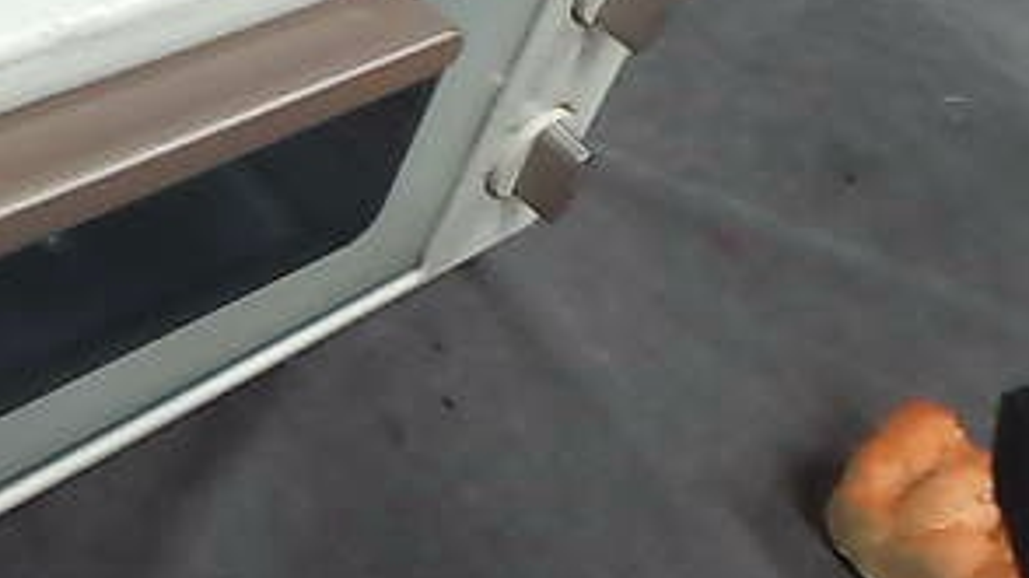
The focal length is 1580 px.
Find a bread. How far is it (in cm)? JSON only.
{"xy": [953, 551], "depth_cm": 49.0}
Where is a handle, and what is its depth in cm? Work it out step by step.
Position in the image: (148, 124)
Edges: (132, 68), (171, 184)
Size in the image = √((171 - 132)² + (184 - 68)²) = 122 px
Actual size ≈ 2.5 cm
Distance = focal length · actual size / size in the image = 1580 · 2.5 / 122 = 32.4 cm
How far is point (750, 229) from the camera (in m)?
0.640
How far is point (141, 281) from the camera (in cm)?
42.3
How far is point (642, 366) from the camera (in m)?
0.565
